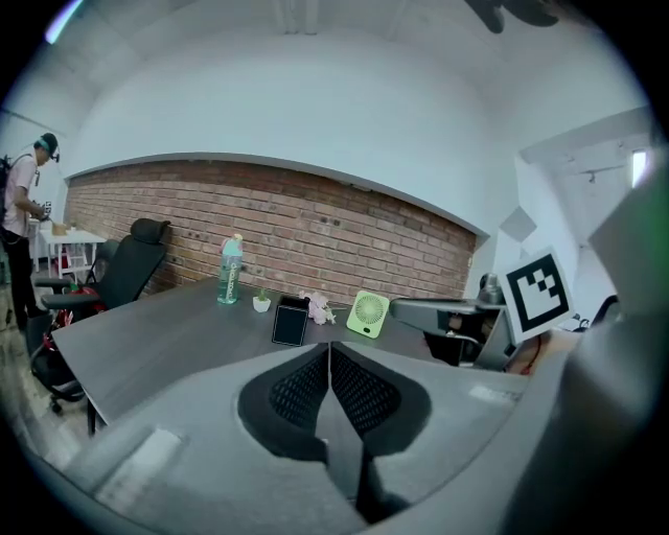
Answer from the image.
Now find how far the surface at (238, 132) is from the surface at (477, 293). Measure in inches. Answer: Approximately 72.5 in
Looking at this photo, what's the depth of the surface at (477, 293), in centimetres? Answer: Approximately 91.4 cm
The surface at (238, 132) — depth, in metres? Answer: Approximately 0.621 m
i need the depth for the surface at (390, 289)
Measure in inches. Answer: Approximately 37.1 in
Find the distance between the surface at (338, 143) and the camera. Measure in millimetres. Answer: Approximately 687 mm
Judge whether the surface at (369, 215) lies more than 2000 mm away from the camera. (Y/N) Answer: N
